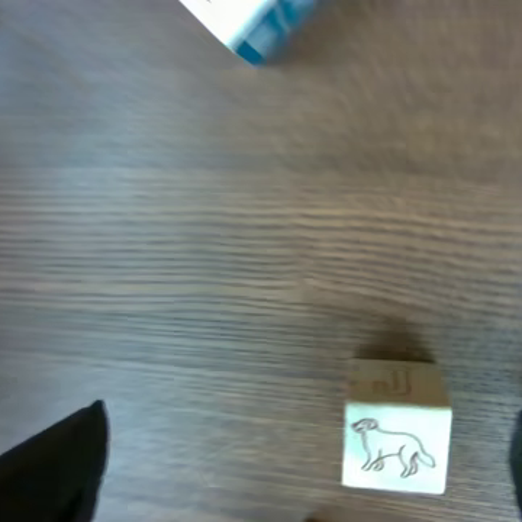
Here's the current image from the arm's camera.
Query: Looking at the picture, what's the actual width of the dog-picture cube seen at (396, 427)?
Result: 3.0cm.
Query: Give me the range from the camera to the dog-picture cube seen at (396, 427).
Result: 13.4cm.
